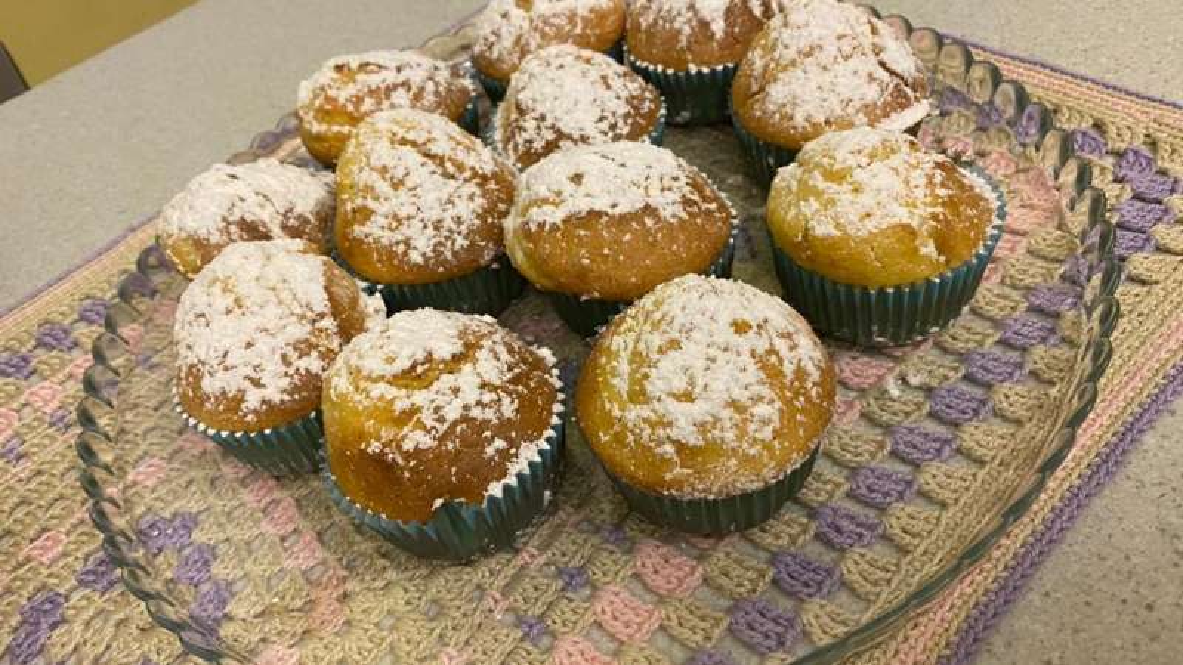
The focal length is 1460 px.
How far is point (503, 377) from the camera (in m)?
0.420
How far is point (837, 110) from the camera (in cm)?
48.6
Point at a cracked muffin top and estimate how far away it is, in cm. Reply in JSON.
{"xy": [877, 210], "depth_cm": 43.8}
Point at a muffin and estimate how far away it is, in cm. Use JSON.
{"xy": [706, 402], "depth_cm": 39.7}
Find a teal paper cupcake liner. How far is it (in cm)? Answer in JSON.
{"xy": [468, 517], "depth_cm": 40.8}
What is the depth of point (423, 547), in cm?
41.7
